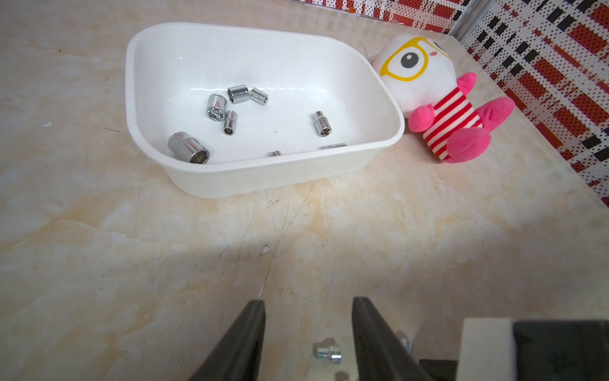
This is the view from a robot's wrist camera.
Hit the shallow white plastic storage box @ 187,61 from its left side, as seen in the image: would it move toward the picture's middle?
yes
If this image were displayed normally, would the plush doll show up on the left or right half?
right
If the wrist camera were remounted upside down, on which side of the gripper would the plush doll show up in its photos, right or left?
left
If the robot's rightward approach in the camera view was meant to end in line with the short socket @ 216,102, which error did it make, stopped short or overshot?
overshot
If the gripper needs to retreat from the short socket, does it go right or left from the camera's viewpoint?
right
